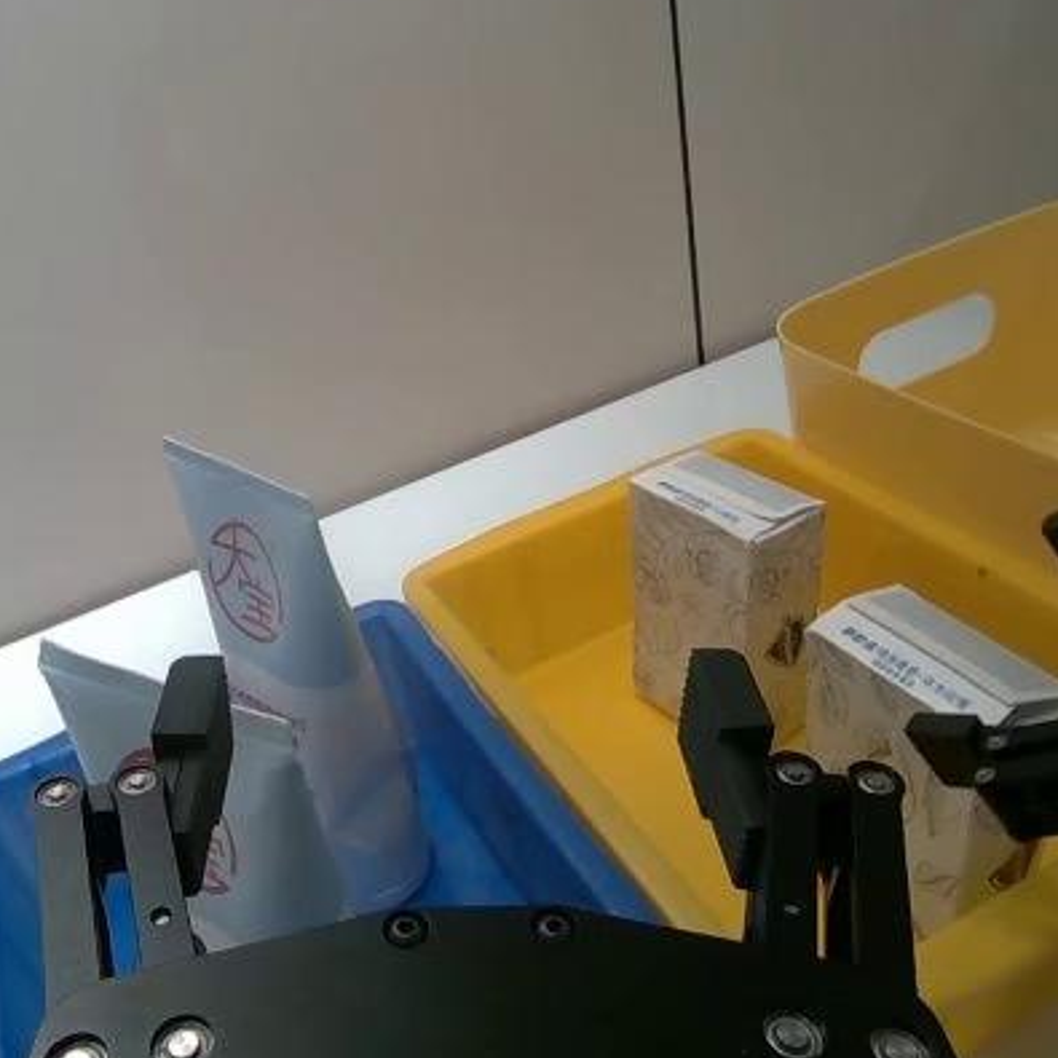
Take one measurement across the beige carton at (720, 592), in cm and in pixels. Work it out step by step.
True span: about 6.7 cm
Edge pixels: (632, 584), (816, 601)
Span in pixels = sqrt((816 - 632)^2 + (601 - 584)^2) = 185 px
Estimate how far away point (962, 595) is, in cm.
36.7
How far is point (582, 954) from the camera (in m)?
0.11
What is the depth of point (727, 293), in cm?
69.2
